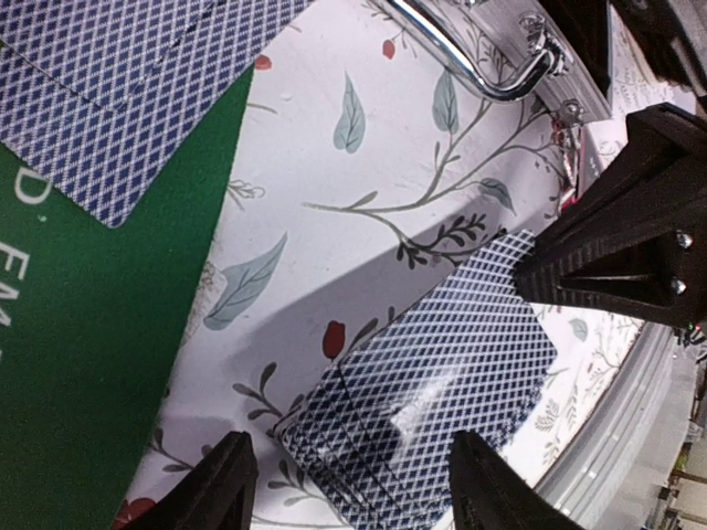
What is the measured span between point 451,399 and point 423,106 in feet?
0.33

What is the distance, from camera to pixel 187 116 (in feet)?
0.24

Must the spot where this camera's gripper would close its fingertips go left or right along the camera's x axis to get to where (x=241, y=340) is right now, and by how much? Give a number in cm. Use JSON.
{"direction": "left", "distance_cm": 2.9}

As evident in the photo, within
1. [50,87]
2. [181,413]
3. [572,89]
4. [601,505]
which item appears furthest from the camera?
[601,505]

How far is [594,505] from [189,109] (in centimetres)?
39.9

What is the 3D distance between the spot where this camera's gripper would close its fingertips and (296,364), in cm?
2.9

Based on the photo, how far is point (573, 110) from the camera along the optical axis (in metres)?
0.16

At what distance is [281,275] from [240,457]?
0.05 meters

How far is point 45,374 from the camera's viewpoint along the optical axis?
0.07 meters

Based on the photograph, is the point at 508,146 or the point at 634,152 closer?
the point at 634,152

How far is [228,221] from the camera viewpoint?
0.307ft

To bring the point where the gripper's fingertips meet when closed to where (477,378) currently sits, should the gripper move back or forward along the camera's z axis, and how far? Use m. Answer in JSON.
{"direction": "forward", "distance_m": 0.022}

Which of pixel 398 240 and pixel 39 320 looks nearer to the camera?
pixel 39 320

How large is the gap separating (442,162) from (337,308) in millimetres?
65

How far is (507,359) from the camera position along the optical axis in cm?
12.2

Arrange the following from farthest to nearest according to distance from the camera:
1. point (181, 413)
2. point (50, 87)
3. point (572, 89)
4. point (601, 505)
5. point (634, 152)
point (601, 505) → point (572, 89) → point (634, 152) → point (181, 413) → point (50, 87)

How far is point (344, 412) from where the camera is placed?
0.10 m

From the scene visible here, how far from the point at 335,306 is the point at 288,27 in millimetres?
87

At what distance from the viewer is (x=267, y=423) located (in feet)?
0.33

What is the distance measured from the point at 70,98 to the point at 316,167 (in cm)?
7.0

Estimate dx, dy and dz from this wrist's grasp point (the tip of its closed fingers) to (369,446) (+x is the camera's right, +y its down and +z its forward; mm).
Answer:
(5, 2, 6)

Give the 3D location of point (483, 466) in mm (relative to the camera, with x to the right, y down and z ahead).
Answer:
(30, 46, 72)

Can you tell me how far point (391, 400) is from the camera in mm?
105

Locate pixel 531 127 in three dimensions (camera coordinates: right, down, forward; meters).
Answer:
(0.089, -0.065, 0.163)

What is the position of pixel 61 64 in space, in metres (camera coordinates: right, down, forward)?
(-0.070, -0.048, 0.064)

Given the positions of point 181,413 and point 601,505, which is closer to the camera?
point 181,413

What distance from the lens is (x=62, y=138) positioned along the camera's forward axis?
0.218 ft
